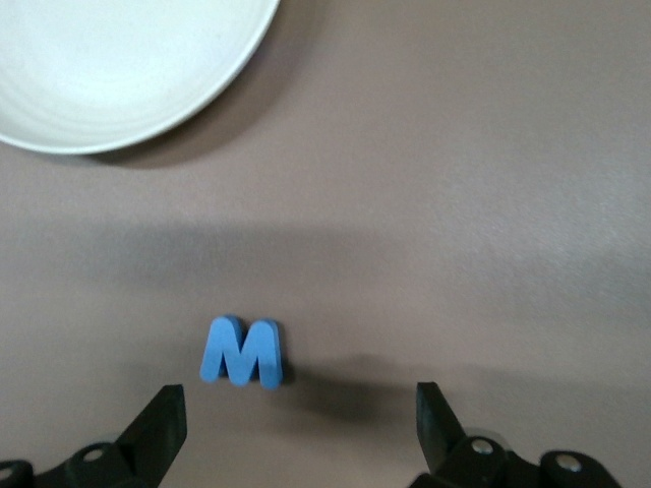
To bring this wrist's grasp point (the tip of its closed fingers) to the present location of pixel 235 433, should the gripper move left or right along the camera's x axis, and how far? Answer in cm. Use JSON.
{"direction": "left", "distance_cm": 3.4}

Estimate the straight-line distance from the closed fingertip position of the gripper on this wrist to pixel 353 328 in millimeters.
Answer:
37

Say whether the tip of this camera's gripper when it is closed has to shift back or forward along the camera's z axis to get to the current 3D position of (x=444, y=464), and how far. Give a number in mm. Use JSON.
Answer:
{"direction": "back", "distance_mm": 66}

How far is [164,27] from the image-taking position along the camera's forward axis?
0.19 meters

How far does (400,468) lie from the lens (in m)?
0.18

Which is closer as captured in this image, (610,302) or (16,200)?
(610,302)

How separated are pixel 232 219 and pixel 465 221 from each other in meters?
0.11

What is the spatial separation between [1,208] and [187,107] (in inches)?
5.01

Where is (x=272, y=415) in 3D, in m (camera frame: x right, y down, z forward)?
(-0.027, 0.082, 0.189)

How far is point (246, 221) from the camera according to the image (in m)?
0.19

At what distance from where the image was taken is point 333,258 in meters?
0.18

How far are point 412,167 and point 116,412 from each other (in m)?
0.19

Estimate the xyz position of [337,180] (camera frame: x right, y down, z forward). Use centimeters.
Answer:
(0.4, -3.0, 18.4)

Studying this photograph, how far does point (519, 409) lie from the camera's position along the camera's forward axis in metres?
0.17

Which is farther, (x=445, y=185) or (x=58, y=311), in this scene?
(x=58, y=311)

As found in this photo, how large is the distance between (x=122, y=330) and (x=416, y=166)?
16.6cm

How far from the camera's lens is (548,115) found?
0.17 meters

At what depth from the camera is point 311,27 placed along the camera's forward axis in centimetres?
18.5

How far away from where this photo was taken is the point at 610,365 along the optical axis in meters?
0.17

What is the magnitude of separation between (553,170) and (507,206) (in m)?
0.03

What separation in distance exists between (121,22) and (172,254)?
119mm

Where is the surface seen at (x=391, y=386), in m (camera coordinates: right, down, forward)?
(0.029, 0.065, 0.181)

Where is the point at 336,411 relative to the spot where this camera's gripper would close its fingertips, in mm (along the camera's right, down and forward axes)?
(15, 18, 21)

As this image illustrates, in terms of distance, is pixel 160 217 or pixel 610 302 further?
pixel 160 217

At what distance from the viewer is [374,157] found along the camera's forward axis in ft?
0.60
